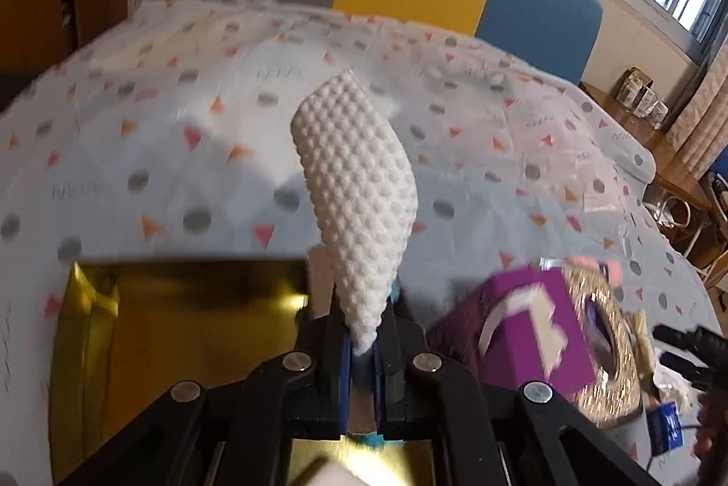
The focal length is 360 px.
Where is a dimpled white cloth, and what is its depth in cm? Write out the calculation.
Location: (355, 163)
Edge pixels: (318, 222), (416, 194)
Size in the image = √((416 - 318)² + (222 - 194)²) = 102 px
Real size ≈ 2.6 cm
Depth = focal length · real size / size in the image = 360 · 2.6 / 102 = 9.2 cm
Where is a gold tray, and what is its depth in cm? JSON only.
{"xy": [138, 329], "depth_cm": 25.1}
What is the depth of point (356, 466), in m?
0.22
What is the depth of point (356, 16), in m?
0.84
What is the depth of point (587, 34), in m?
0.83
